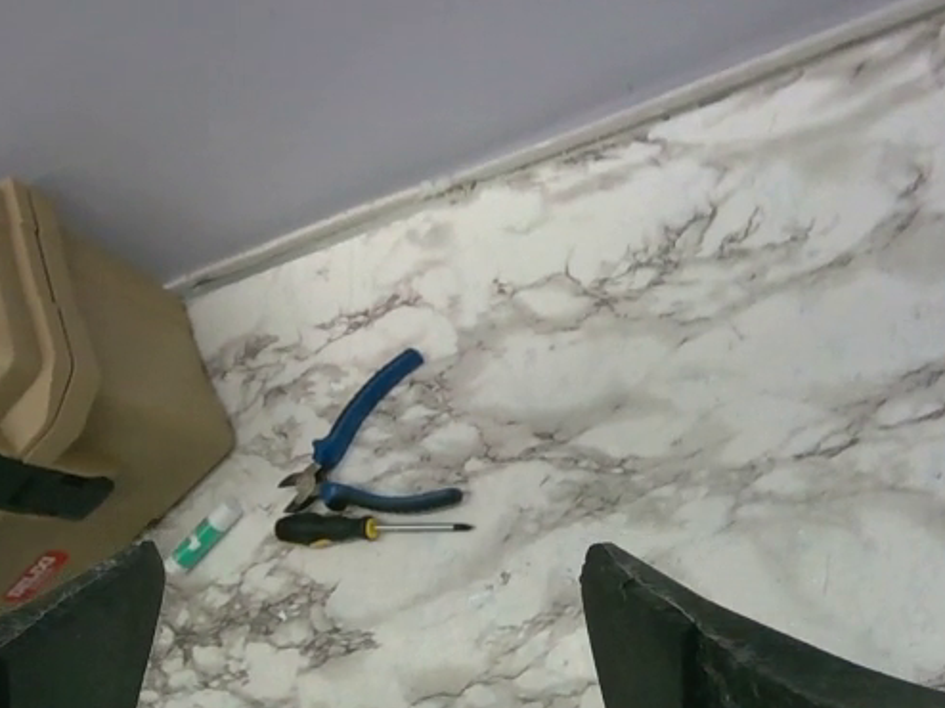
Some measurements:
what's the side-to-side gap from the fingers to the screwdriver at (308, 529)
left 5.7 cm
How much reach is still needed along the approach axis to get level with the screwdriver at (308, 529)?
roughly 23.3 cm
